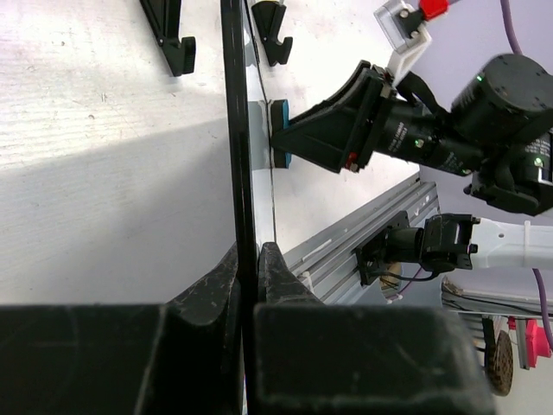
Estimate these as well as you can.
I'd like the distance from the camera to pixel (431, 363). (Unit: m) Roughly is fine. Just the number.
0.03

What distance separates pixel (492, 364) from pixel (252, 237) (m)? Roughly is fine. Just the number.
1.85

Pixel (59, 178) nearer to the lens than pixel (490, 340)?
Yep

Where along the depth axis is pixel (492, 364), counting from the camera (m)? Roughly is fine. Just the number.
1.50

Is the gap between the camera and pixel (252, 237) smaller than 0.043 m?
Nope

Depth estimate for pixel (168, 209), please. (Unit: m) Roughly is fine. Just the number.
0.31

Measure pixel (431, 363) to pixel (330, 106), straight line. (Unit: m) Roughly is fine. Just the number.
0.35

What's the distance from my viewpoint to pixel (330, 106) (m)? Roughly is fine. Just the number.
0.35

